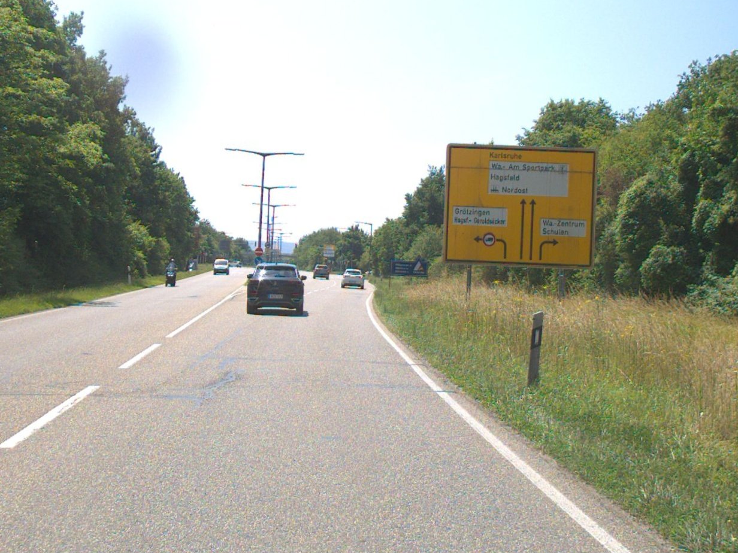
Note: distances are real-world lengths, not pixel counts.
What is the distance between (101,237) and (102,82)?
12.4 metres

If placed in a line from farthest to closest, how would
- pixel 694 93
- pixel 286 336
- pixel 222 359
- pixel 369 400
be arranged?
1. pixel 694 93
2. pixel 286 336
3. pixel 222 359
4. pixel 369 400

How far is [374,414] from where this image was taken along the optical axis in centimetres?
1015

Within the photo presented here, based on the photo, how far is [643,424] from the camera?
32.2ft

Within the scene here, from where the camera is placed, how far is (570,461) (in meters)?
7.87

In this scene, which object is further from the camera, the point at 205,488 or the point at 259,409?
the point at 259,409

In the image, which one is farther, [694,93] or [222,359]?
[694,93]

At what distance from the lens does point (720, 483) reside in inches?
271

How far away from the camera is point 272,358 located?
52.1 feet

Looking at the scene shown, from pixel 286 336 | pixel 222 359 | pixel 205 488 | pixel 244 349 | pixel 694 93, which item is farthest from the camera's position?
pixel 694 93

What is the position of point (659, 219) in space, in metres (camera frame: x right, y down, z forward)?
(13.25, -2.46, 44.96)

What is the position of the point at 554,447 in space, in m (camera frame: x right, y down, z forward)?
(1.56, 1.38, 8.29)

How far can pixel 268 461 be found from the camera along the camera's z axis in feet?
24.8

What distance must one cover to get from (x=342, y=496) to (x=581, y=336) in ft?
32.6

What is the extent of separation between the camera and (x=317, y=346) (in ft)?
60.6

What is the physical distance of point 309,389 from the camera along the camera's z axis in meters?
12.0

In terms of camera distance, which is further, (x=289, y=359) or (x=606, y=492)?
(x=289, y=359)

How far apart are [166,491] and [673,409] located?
22.4 feet

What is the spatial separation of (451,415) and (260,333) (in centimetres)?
1183

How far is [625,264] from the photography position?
44.8m

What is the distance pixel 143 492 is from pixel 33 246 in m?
43.7

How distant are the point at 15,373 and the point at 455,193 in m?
15.9

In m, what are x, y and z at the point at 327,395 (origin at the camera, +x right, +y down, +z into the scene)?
(-0.49, 1.35, 11.53)
